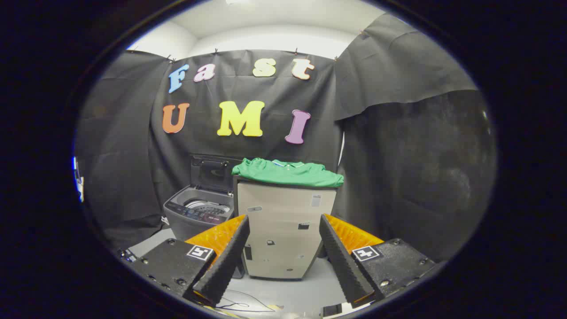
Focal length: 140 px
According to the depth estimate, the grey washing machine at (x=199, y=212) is 53.3 cm from the camera.
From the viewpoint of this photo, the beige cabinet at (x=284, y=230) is 52.5 cm away.
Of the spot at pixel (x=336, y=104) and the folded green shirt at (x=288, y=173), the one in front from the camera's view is the folded green shirt at (x=288, y=173).
